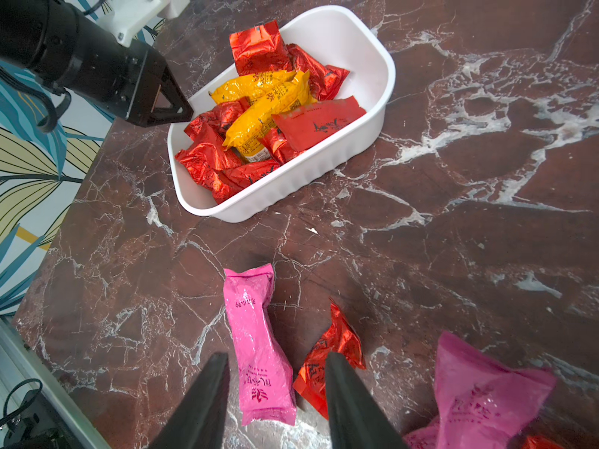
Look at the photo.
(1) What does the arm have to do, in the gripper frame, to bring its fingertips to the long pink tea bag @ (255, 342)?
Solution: Left 1.9 cm / down 10.9 cm / forward 9.8 cm.
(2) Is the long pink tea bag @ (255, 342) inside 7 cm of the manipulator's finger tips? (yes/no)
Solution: No.
